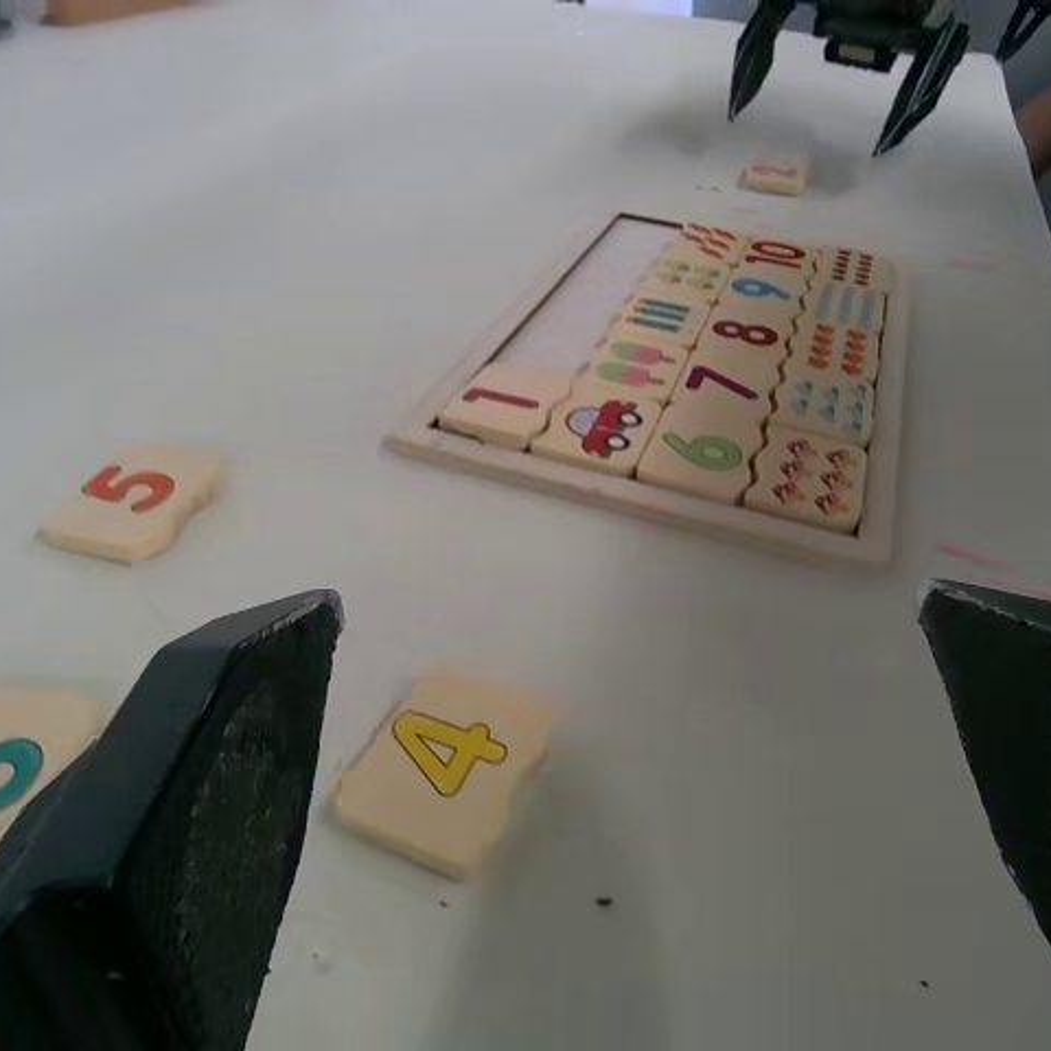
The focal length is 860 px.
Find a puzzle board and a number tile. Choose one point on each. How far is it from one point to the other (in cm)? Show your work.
Puzzle board: pixel (603, 294), depth: about 30.3 cm
Number tile: pixel (136, 504), depth: about 19.6 cm
Difference across the image: about 13.6 cm
Depth difference = 30.3 - 19.6 = 10.7 cm
Straight-line distance = sqrt(difference across the image^2 + depth difference^2) = sqrt(13.6^2 + 10.7^2) = 17.3 cm
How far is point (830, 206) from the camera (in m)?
0.400
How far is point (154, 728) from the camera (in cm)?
6.4
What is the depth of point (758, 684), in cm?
17.0
